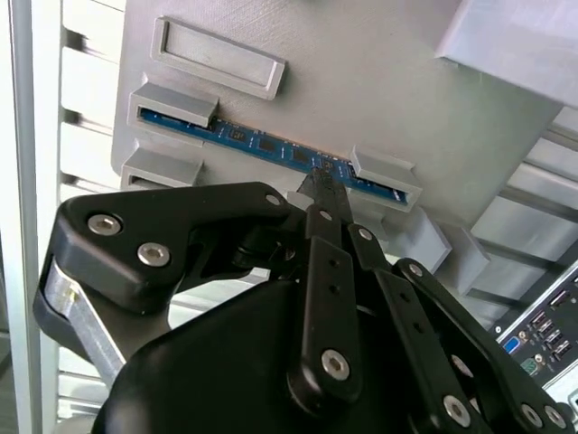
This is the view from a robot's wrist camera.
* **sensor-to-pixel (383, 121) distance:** 7 inches
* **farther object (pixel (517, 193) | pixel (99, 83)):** pixel (517, 193)
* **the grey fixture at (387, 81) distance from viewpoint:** 7 inches
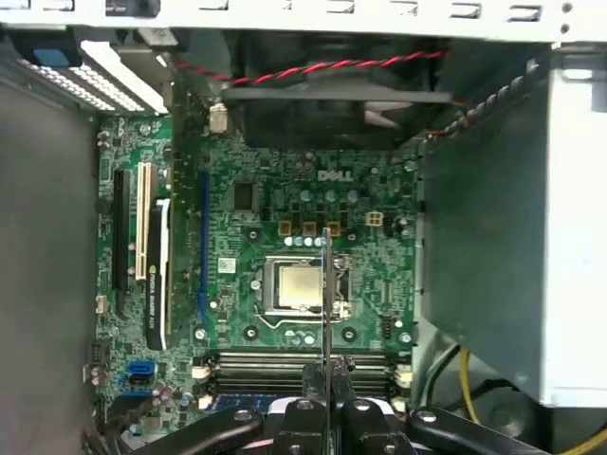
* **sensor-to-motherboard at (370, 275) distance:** 11 inches
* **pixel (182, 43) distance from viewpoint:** 6 inches
